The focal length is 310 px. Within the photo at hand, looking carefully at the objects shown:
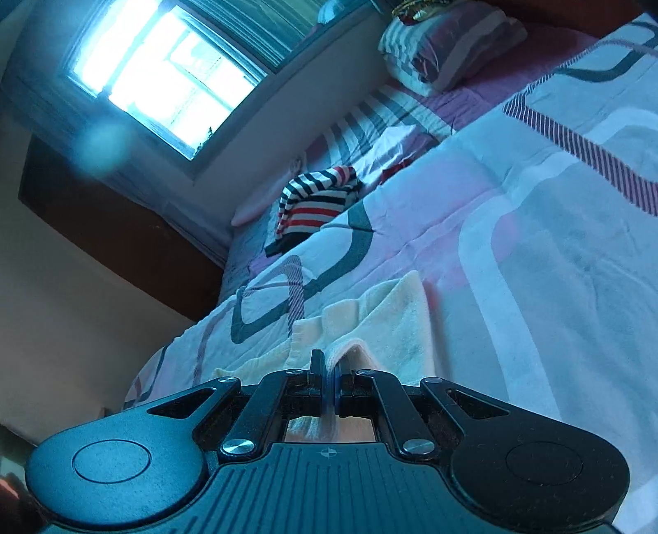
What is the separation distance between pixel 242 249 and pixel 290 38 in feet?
6.36

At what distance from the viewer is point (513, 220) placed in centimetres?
19.7

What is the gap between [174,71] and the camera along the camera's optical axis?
1443mm

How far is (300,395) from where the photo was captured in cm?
9.3

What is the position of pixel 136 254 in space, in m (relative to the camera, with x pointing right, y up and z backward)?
(-1.572, 0.243, -2.152)

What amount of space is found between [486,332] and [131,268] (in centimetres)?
275.0

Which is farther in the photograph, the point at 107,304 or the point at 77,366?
the point at 107,304

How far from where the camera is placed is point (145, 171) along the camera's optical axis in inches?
66.44

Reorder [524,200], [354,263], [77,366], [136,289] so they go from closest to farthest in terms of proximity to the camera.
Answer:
[524,200]
[354,263]
[77,366]
[136,289]

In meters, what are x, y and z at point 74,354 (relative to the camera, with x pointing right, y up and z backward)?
(-1.944, -0.541, -1.705)

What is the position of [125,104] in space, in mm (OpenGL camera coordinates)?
(-1398, 1234, -1493)

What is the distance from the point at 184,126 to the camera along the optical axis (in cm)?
174.9

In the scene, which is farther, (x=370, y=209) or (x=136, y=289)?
(x=136, y=289)

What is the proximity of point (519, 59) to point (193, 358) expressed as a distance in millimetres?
1289

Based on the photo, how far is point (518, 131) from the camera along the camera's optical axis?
0.23 m

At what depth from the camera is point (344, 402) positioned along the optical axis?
3.65 inches

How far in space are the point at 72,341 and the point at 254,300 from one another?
7.640 feet

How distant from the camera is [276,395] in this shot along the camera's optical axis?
3.12 inches

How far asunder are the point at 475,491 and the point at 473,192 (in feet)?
0.83

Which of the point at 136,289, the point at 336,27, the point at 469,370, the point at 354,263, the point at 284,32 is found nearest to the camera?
the point at 469,370

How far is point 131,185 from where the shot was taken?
64.07 inches

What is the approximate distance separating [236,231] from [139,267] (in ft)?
3.80

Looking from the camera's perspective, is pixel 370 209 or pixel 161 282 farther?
pixel 161 282
